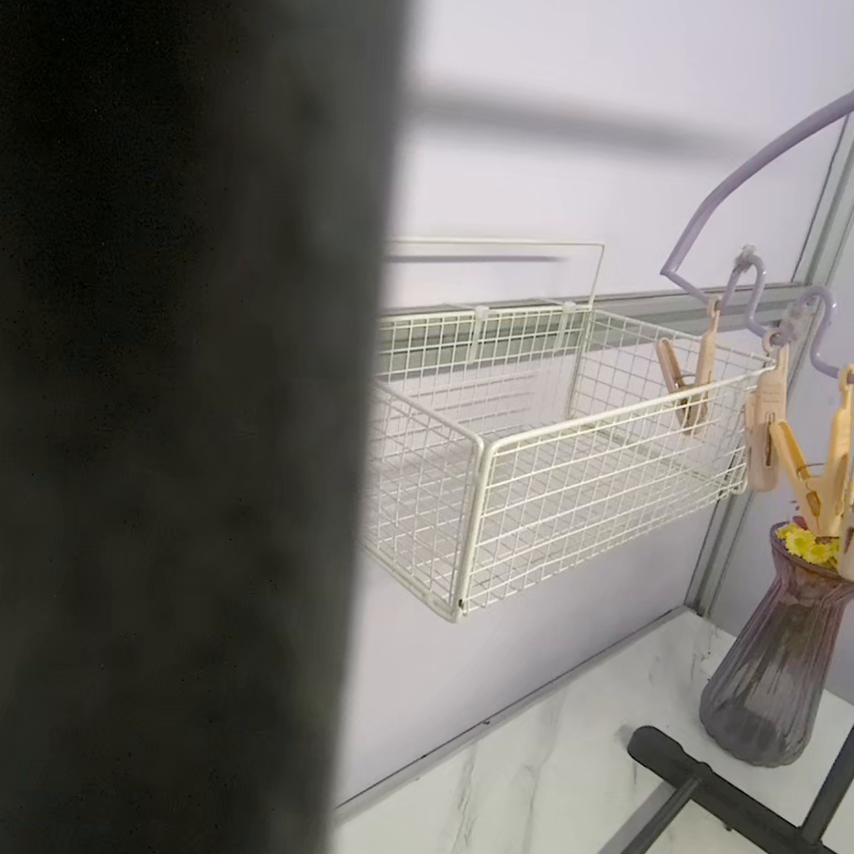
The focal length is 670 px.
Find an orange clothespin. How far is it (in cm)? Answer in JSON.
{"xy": [766, 406], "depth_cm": 40.5}
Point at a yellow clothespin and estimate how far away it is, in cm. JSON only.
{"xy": [831, 485], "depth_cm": 55.9}
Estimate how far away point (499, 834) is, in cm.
57.5
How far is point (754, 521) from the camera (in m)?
0.877
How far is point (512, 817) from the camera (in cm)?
59.0
